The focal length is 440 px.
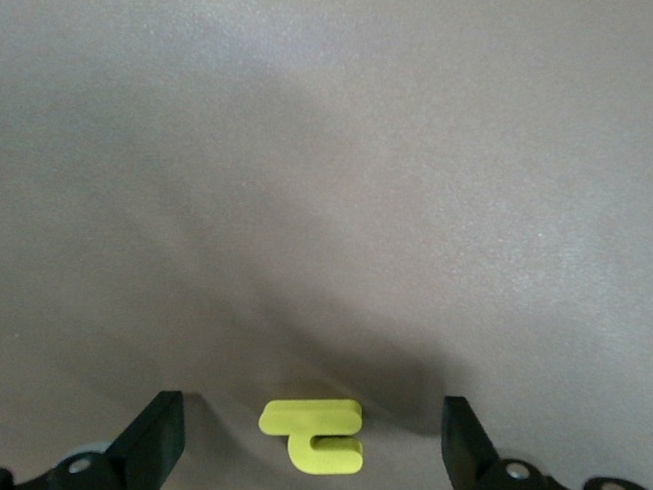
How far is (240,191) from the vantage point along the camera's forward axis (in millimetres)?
141

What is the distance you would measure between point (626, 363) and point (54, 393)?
0.20 metres

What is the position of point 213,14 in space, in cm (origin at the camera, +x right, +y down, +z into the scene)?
(-3.4, -6.9, 13.3)

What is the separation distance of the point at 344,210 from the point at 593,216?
3.13 inches

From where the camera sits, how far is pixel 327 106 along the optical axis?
5.35 inches

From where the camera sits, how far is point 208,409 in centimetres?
15.2

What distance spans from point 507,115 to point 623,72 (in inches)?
1.46

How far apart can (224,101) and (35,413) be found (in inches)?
4.93

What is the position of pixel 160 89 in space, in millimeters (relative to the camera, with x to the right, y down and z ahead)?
(-51, -48, 137)

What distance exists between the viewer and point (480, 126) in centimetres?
13.5

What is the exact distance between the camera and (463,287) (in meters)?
0.14

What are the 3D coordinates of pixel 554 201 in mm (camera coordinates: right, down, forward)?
(72, -14, 137)

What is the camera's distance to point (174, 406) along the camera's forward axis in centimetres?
14.4

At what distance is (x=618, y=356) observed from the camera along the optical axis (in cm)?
14.4

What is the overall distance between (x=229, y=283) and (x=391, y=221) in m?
0.06

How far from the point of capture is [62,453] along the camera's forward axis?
0.16 m

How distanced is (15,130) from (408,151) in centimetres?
12.3

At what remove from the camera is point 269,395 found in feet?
0.49
